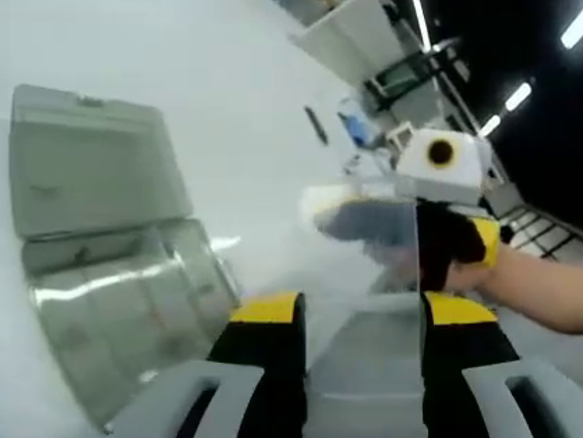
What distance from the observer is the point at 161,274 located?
24.8cm

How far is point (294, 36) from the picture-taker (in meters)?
1.08

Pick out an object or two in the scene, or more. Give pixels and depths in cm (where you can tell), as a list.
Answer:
- white tabletop [109, 25]
- clear divider [366, 325]
- fixture [109, 262]: 21.0 cm

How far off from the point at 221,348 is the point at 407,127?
1.37 metres

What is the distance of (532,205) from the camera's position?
468.2 cm

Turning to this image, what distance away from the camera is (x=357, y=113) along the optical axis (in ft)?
4.08

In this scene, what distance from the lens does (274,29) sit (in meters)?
0.87

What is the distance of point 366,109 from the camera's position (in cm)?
159.7

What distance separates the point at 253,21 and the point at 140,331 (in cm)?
85.2

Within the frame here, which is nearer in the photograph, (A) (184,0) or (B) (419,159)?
(B) (419,159)

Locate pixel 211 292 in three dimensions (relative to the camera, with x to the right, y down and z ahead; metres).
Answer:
(-0.073, 0.066, 0.253)

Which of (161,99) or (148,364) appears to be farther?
(161,99)

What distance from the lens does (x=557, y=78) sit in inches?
94.07

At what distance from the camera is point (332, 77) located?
129.4cm

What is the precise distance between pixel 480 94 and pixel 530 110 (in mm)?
1146

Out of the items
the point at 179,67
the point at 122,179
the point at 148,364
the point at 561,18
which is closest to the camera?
the point at 148,364

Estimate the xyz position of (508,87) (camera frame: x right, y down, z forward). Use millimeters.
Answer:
(3584, -2142, 3624)

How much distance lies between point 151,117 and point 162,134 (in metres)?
0.02
